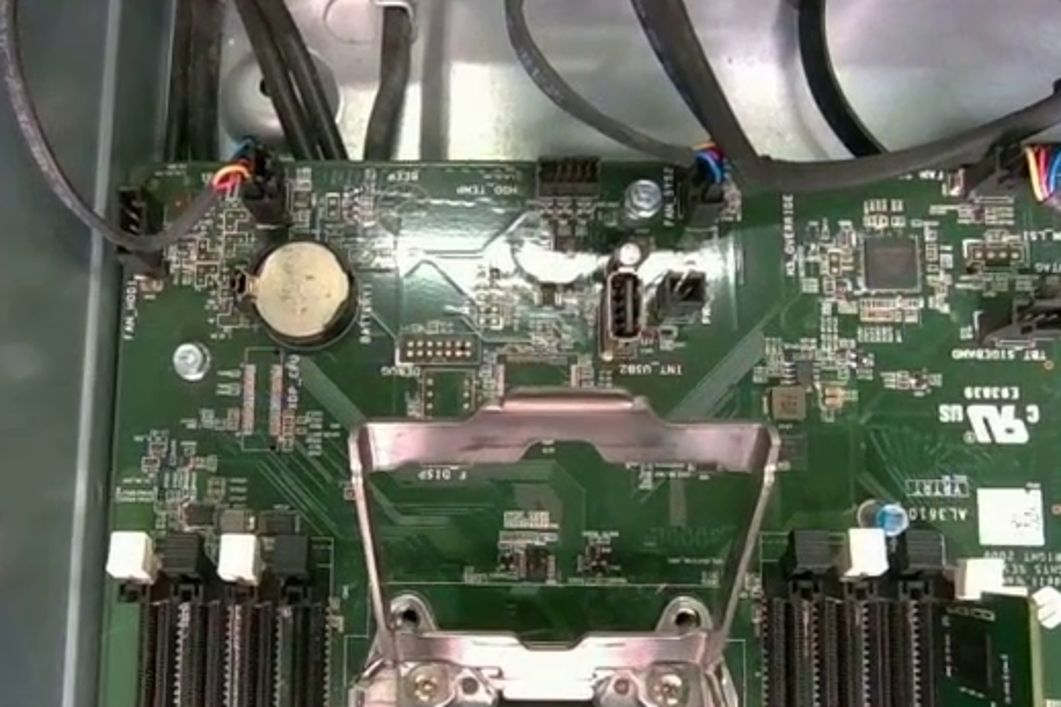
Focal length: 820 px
- Find the depth of the green motherboard. Answer in a sentence.
- The z-distance from the camera to the green motherboard is 6.6 inches.
- Report the depth value at the chip located at column 889, row 255. Answer in a sentence.
- The depth of the chip located at column 889, row 255 is 6.7 inches.
- Quick check: width of the chip located at column 889, row 255? Answer in a sentence.
- In reality, the chip located at column 889, row 255 is 0.5 inches wide.
- What's the length of the vector from the green motherboard located at column 943, row 351 to the chip located at column 889, row 255? Answer in a sentence.
- The distance of the green motherboard located at column 943, row 351 from the chip located at column 889, row 255 is about 0.9 inches.
